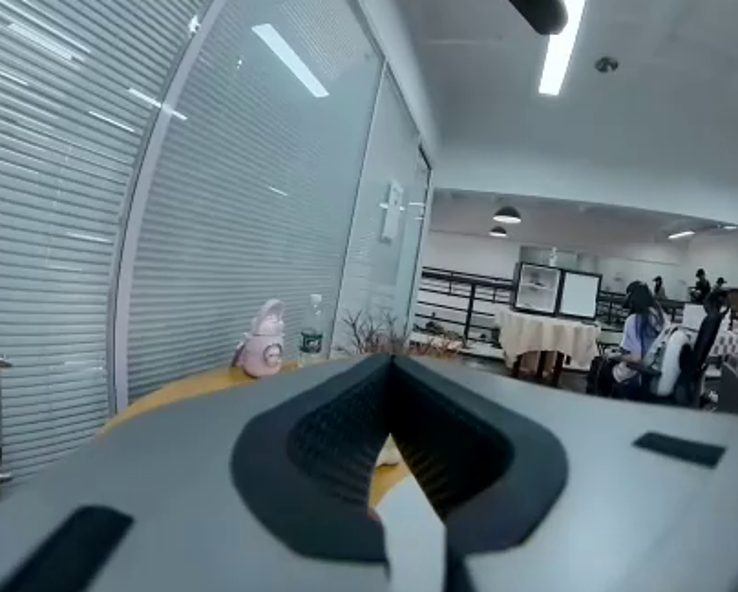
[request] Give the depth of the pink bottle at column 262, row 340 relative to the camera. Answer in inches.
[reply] 28.5 in
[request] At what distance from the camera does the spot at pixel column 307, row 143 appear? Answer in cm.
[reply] 97.1 cm
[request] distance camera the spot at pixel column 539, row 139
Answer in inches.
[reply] 112.7 in
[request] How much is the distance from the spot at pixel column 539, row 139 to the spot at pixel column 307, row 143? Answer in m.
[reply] 3.480 m
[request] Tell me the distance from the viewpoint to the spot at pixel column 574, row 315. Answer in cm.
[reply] 223.8 cm
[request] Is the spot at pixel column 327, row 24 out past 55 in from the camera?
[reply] nope
